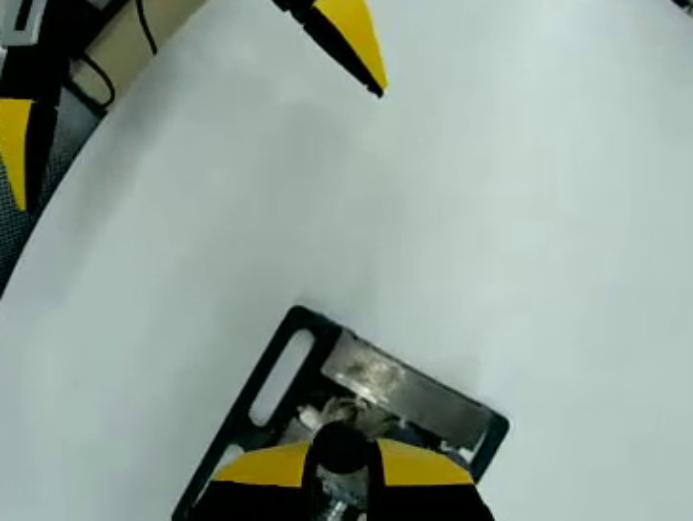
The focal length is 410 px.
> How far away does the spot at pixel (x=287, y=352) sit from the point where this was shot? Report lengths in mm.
approx. 203 mm
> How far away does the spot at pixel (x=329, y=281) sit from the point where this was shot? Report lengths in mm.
approx. 212 mm
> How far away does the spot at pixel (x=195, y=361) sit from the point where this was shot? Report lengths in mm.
approx. 201 mm
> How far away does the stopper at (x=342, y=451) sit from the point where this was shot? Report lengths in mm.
approx. 115 mm
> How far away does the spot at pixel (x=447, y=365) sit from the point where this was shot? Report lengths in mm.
approx. 206 mm
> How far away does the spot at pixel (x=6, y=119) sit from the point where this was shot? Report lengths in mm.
approx. 107 mm
